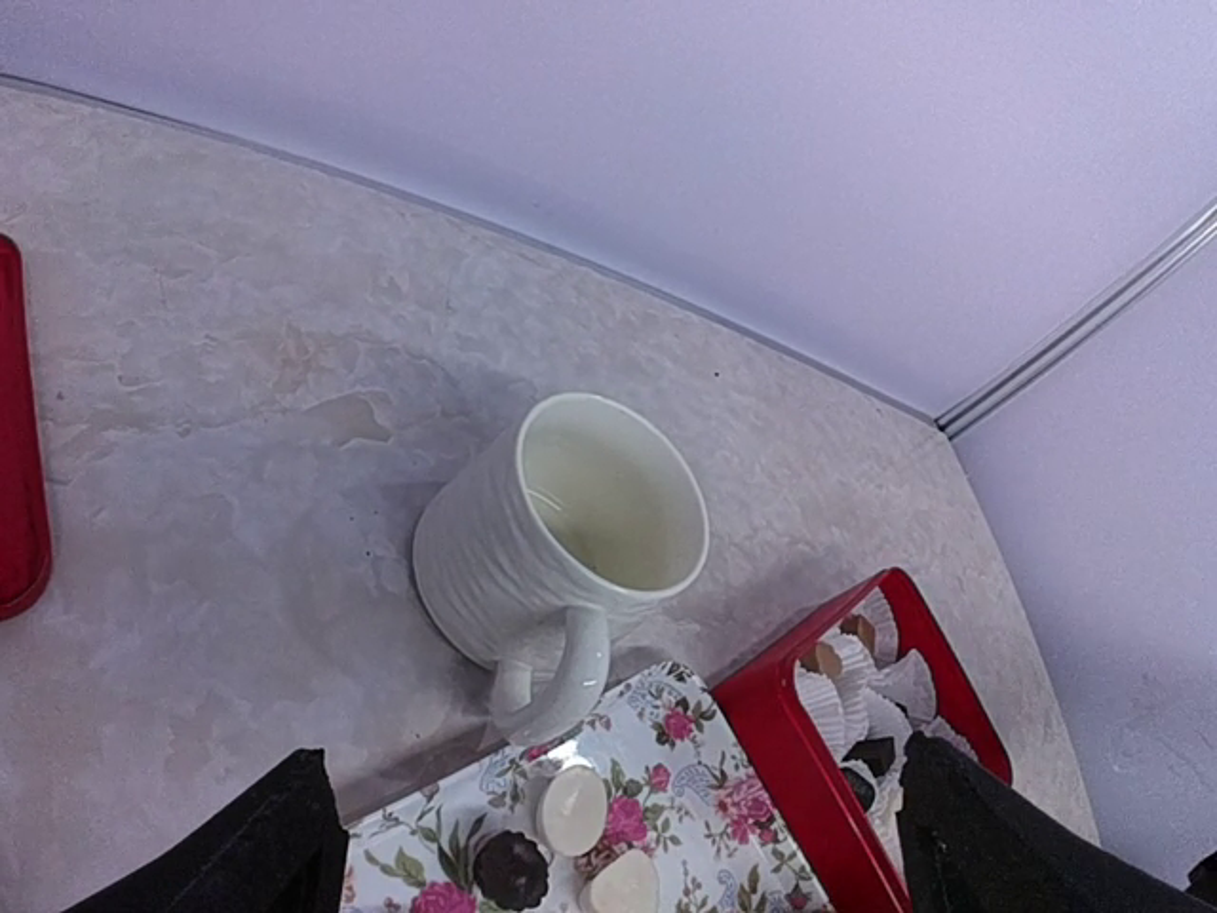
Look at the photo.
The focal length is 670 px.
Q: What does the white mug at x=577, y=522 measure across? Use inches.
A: 3.4 in
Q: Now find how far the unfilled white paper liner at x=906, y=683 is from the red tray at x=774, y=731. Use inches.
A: 6.7 in
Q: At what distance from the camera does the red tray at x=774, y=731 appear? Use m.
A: 0.293 m
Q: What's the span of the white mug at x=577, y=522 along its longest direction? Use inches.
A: 4.8 in
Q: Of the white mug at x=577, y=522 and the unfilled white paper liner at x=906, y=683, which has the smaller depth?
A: the white mug
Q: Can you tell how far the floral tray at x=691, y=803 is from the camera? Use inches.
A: 11.3 in
